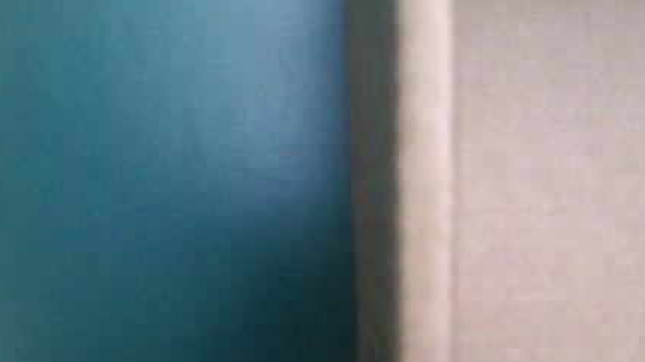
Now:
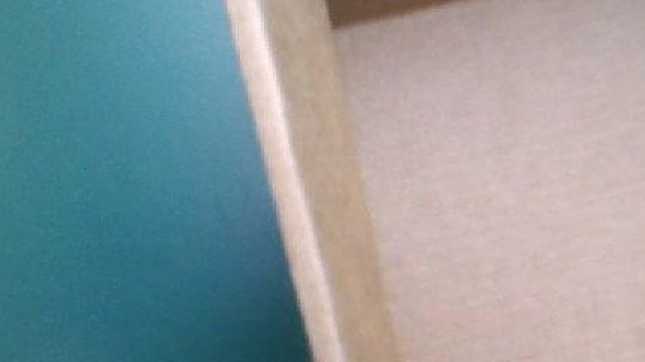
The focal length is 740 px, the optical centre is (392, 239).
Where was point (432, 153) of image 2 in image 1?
[512, 104]
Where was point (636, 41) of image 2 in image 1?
out of view
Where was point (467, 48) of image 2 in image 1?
out of view
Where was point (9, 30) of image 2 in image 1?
out of view
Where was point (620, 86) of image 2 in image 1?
out of view
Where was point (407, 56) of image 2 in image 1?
out of view
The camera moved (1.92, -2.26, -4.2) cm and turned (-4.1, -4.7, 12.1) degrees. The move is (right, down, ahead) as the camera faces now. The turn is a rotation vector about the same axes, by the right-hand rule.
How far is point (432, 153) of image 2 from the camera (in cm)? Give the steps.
In image 1: (512, 104)
Lens distortion: small
Corrected for the turn = (512, 104) rotated by (4.1, 4.7, -12.1) degrees = (540, 17)
Shift in y = 17 - 153 = -136 px
Pixels from centre = 17 - 239 = -222 px
Depth = (focal length · move down - pixels from centre · move ahead) / shift = (740 · (-2.26) - (-222) · (-4.2)) / (-136) = (-1672.4 - 932.4) / (-136) = -2604.8 / (-136) = 19.2 cm
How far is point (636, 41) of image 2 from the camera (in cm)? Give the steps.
In image 1: out of view, so can't triangulate
Depth by eye ≈ 19.0 cm
